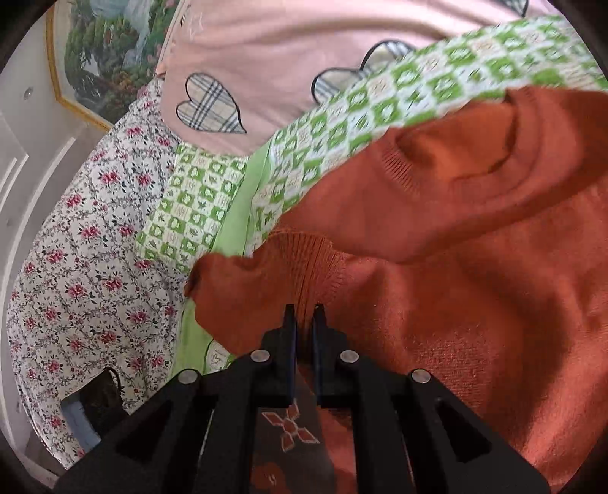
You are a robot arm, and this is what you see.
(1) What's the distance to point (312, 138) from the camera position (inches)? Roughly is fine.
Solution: 13 inches
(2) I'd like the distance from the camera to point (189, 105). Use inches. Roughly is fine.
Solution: 16 inches
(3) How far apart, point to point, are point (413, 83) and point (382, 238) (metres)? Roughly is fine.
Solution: 0.20 metres
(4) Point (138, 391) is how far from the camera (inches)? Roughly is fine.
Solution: 15 inches
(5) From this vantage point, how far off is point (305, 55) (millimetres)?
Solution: 257 millimetres
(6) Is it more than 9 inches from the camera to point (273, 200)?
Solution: yes
